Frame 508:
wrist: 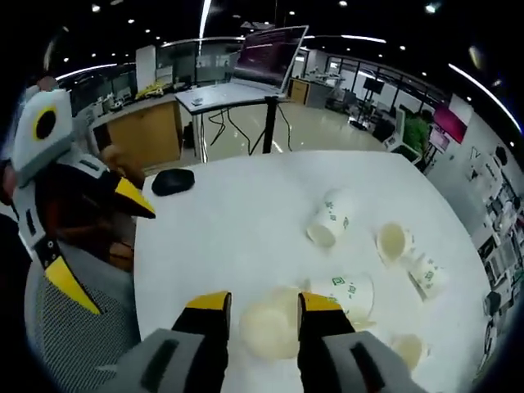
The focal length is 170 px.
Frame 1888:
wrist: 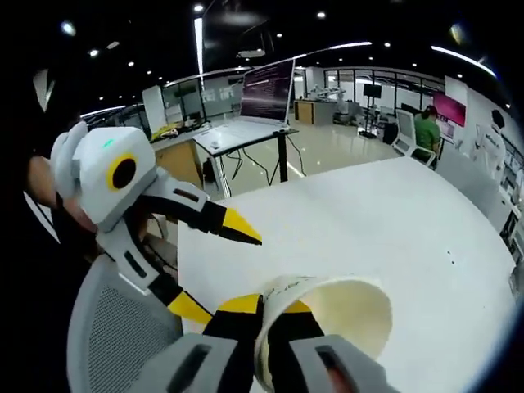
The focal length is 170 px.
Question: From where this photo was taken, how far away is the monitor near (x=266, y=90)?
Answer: 0.503 m from the camera.

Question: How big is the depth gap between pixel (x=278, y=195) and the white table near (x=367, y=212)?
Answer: My estimate is 0.092 m.

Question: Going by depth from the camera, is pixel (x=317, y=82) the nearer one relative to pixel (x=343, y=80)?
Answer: No.

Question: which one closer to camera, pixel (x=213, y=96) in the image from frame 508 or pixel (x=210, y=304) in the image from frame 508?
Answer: That's pixel (x=210, y=304) in the image from frame 508.

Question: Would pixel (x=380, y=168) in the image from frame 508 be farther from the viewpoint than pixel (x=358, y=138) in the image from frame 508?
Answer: No.

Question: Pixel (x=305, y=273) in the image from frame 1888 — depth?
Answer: Depth: 0.288 m.

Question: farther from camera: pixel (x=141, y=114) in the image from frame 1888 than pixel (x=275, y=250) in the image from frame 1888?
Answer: Yes.

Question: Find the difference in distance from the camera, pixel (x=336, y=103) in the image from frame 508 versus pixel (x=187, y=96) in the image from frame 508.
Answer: Around 3.547 m, I think.

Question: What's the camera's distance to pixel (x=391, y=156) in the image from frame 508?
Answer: 0.654 m, roughly.

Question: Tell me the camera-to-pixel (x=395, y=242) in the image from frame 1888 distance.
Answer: I'd say 0.304 m.

